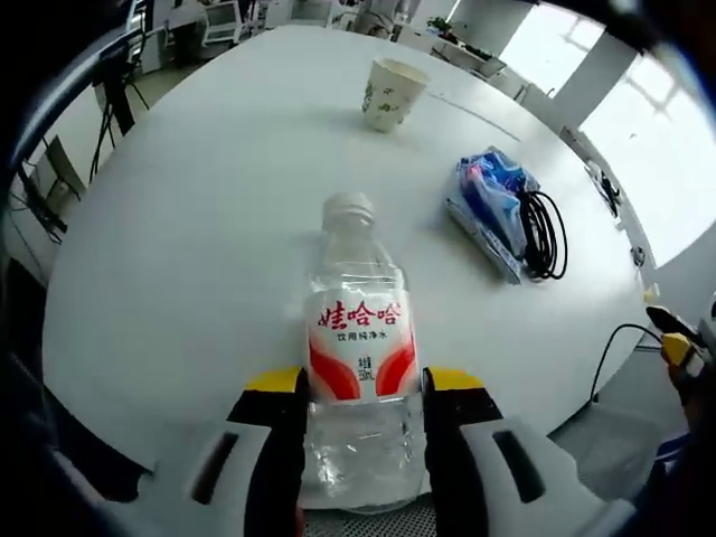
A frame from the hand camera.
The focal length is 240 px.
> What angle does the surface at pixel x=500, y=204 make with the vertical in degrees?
18
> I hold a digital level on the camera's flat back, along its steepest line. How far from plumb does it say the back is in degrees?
63
